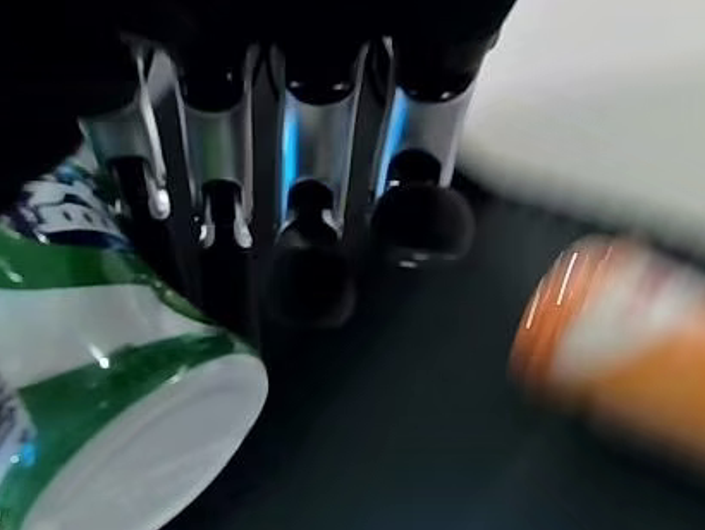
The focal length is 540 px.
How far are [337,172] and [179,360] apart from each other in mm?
55

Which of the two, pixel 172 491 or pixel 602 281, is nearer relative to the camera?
pixel 172 491

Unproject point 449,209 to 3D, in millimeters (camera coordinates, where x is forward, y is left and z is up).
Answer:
(121, -20, 11)

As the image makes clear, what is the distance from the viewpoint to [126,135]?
123 mm

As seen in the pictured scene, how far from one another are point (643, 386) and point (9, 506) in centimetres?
23.9

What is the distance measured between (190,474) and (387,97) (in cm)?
9.0

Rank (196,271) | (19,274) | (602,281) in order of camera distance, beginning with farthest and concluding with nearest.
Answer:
(602,281), (196,271), (19,274)

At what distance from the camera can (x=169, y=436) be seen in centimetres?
10.8

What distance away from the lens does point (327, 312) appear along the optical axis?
12.3 centimetres

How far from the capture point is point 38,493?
89 millimetres

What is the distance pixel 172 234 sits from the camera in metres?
0.136

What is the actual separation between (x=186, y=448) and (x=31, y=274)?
4.9 cm

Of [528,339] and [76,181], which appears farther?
[528,339]

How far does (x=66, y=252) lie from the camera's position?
10.9cm

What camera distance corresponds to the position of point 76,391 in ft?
0.314

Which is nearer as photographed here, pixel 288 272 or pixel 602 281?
pixel 288 272

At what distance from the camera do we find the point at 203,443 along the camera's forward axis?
0.372 ft

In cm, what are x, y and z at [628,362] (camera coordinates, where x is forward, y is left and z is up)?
(24.7, -11.3, -4.2)

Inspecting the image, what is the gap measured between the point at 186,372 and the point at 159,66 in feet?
0.370

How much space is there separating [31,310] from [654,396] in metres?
0.238

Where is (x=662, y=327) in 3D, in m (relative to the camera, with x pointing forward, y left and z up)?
(0.248, -0.125, -0.027)

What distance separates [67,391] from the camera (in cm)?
9.5

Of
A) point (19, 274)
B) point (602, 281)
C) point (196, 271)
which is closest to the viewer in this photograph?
point (19, 274)
